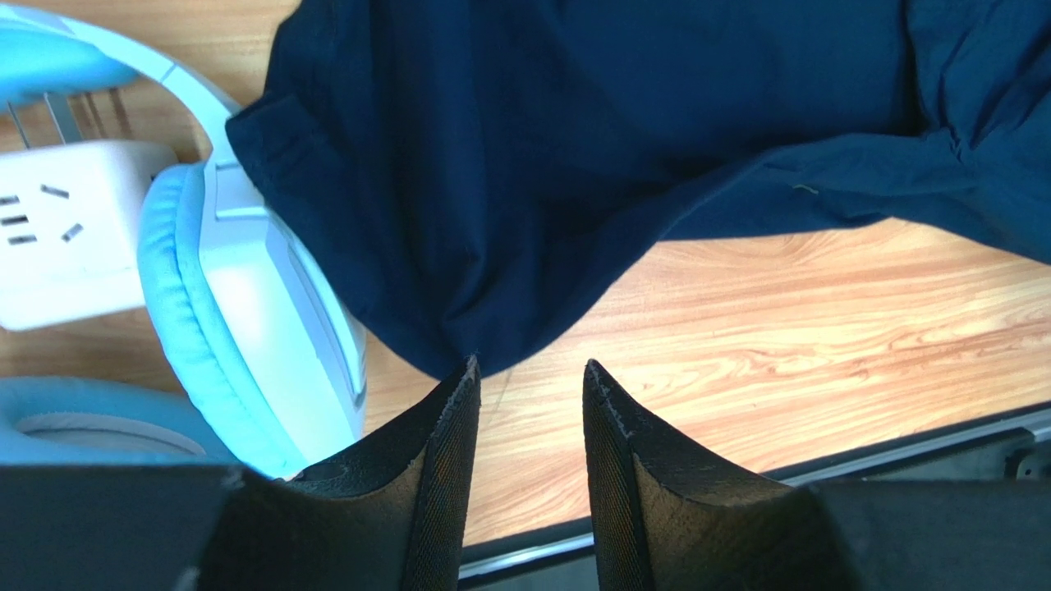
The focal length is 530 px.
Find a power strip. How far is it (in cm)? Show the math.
Position in the image: (74, 247)
Edge pixels: (88, 142), (88, 317)
Size in the image = 317 - 142 = 175 px
Real size ~ 5.9 cm
Distance from the camera = focal length * real size / size in the image = 530 * 5.9 / 175 = 17.9 cm
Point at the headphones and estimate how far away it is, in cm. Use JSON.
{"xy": [246, 309], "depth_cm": 16.3}
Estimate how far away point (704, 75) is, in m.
0.274
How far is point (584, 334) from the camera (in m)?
0.298
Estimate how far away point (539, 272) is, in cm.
26.2
